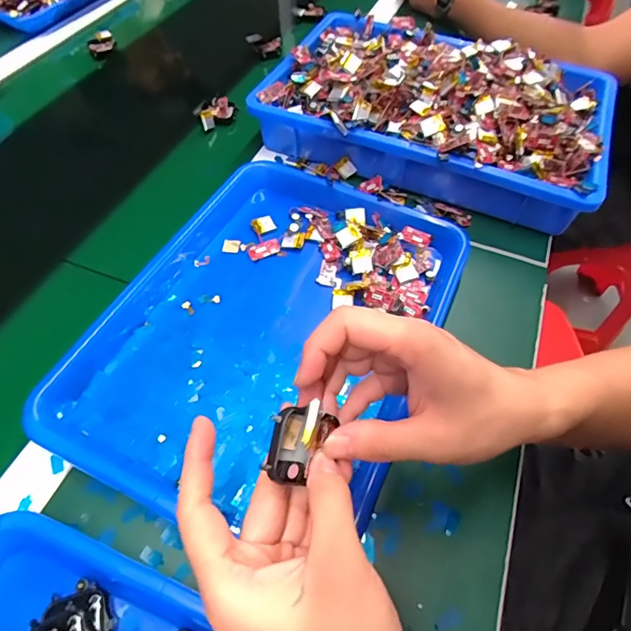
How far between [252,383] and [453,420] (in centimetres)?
17.5

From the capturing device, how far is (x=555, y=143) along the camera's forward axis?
435 mm

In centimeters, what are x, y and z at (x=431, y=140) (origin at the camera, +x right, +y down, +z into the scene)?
(11.5, -17.4, 43.9)

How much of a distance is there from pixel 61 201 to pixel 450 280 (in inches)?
61.23

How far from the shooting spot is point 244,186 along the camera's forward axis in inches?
18.27

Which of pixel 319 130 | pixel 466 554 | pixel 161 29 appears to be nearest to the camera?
pixel 466 554

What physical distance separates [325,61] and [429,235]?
0.241 metres

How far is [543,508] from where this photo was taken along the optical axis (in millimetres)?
437

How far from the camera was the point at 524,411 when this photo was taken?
0.784ft

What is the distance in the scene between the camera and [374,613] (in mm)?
193

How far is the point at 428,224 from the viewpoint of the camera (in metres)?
0.435

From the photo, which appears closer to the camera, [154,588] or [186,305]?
[154,588]

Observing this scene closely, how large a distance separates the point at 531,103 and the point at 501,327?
231mm

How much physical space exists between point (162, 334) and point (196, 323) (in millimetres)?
29

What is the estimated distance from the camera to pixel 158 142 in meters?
1.473

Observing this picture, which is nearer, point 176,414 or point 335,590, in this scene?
point 335,590

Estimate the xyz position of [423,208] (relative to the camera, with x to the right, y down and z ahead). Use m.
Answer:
(0.112, -0.112, 0.465)

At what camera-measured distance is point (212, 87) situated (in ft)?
4.155

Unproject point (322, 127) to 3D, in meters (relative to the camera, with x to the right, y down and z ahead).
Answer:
(0.007, -0.194, 0.460)

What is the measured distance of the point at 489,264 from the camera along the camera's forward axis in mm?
450

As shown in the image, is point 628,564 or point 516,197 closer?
point 628,564

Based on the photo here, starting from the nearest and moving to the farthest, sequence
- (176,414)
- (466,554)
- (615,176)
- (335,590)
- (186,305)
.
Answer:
(335,590), (466,554), (176,414), (186,305), (615,176)

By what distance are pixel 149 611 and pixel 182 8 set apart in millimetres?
1255
